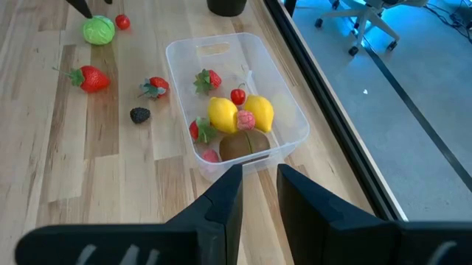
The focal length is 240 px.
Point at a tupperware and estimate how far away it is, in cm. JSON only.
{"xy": [290, 126], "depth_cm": 34.0}
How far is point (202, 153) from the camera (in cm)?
33.5
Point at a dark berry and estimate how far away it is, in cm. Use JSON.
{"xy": [139, 114], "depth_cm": 33.5}
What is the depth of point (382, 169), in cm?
133.8
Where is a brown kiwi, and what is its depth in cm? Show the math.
Position in the image: (243, 144)
Opposite edges: (219, 149), (266, 137)
Apparent size = √((266 − 219)² + (149 − 137)²) = 49 px
Actual size ≈ 6.4 cm
Depth = focal length × actual size / apparent size = 240 × 6.4 / 49 = 31.3 cm
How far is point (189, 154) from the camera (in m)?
0.331
